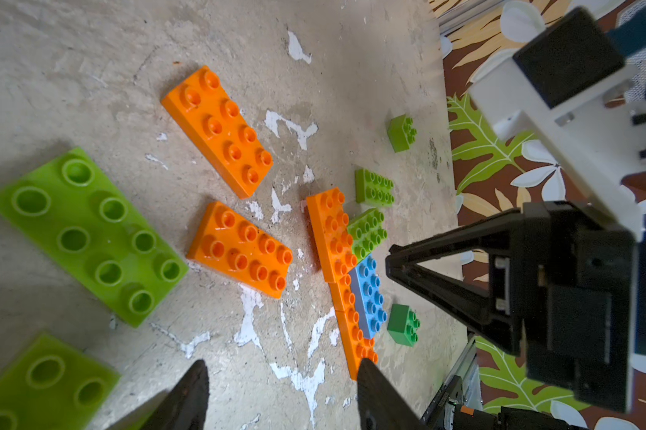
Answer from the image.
The axial distance from the jaws to the blue brick seen at [364, 280] is 12.0 centimetres.
Right now, the lime green brick seen at [63, 204] is 9.7 centimetres from the gripper tips.
For a straight-on approach to the orange brick seen at [200, 106], shift the end effector 4.4 centimetres left and 8.0 centimetres up.
Along where the gripper points, the separation between its tips and the orange brick seen at [200, 106] is 8.3 centimetres.
With respect to the gripper tips, the lateral displacement of the blue brick seen at [364, 280] is 6.9 centimetres right.
